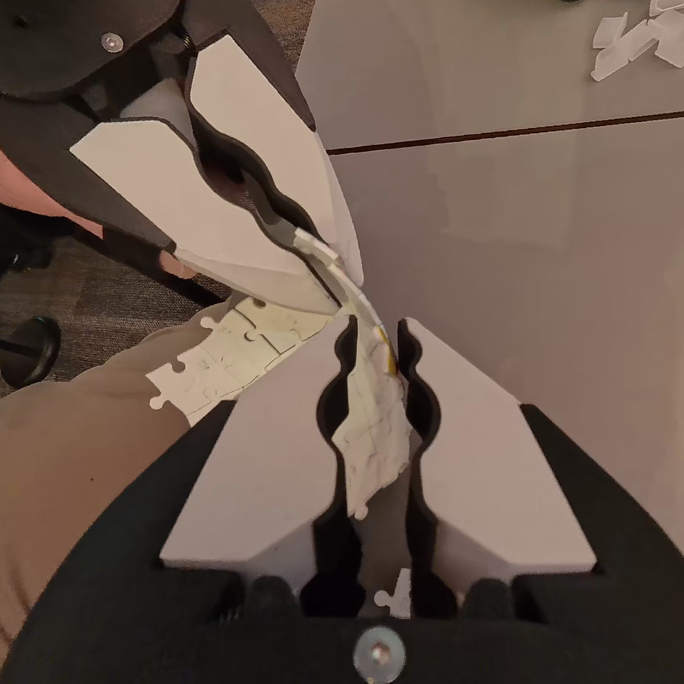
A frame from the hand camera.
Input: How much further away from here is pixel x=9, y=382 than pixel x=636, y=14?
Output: 48.8 inches
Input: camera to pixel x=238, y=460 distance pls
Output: 3.2 inches
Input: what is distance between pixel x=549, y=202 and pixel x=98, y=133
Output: 6.9 inches
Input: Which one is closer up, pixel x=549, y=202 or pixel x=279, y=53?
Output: pixel x=279, y=53
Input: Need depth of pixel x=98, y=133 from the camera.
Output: 5.5 inches
